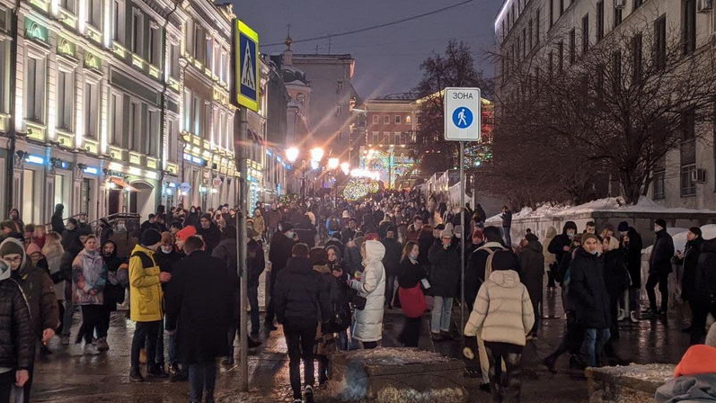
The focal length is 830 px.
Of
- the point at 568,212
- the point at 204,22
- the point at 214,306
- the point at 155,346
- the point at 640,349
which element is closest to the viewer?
the point at 214,306

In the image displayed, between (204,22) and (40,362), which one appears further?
(204,22)

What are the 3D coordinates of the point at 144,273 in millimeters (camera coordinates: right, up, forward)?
(-2498, -834, 9612)

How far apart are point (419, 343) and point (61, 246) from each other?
578 cm

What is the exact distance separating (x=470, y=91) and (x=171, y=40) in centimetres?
3118

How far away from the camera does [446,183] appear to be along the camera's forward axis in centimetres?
5209

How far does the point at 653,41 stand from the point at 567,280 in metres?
20.4

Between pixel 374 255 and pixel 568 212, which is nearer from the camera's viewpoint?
pixel 374 255

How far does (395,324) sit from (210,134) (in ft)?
114

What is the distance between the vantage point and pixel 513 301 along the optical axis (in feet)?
25.6

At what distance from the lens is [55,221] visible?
867 inches

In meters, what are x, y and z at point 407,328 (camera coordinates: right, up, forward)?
(0.66, -1.70, 11.07)

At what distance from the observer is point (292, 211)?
29.4 meters

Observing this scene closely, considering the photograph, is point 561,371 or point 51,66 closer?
point 561,371

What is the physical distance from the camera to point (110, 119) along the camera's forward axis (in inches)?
1264

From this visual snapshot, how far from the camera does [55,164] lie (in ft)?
86.4

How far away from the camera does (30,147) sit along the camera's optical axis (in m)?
24.7

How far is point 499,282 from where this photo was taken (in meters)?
7.87

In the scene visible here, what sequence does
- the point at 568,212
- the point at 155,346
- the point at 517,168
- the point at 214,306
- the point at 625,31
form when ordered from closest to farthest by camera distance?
the point at 214,306 < the point at 155,346 < the point at 568,212 < the point at 517,168 < the point at 625,31

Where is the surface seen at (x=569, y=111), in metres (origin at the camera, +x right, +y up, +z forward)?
(6.24, 2.64, 24.53)

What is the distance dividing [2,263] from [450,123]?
6.25m

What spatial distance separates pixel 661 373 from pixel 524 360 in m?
3.15

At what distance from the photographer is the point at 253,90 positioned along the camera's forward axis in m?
9.33
